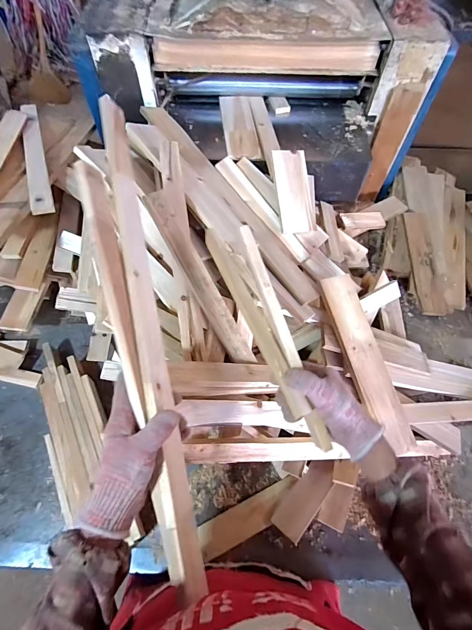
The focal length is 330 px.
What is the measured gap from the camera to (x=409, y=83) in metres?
0.783

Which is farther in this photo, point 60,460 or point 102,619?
point 60,460

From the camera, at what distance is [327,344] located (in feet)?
2.206

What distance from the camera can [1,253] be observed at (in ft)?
2.368

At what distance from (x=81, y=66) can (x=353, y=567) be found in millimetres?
1214

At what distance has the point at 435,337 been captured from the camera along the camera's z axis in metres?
0.843

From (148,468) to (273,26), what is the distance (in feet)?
2.950

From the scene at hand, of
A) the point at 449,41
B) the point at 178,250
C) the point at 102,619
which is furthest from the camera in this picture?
the point at 449,41

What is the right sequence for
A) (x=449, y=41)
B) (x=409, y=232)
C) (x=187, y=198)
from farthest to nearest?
(x=409, y=232)
(x=449, y=41)
(x=187, y=198)

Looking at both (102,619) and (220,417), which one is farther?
(220,417)

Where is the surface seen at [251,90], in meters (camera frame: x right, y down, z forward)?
(0.041, -0.595, 0.867)

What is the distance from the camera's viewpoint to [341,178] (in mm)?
822

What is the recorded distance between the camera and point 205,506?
66.3 centimetres

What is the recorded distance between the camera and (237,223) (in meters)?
0.684

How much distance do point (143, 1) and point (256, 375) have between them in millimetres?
895

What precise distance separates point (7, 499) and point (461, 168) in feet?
8.701

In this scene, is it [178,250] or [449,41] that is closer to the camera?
[178,250]

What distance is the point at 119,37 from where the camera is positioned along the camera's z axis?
71.6cm

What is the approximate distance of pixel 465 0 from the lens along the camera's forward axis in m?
1.167

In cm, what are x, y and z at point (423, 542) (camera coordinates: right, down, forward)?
(19.7, 23.9, 34.4)

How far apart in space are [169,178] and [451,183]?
3.120 feet

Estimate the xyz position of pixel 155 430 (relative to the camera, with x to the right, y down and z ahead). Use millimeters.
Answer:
(-89, 128, 365)

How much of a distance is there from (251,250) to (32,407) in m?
0.652
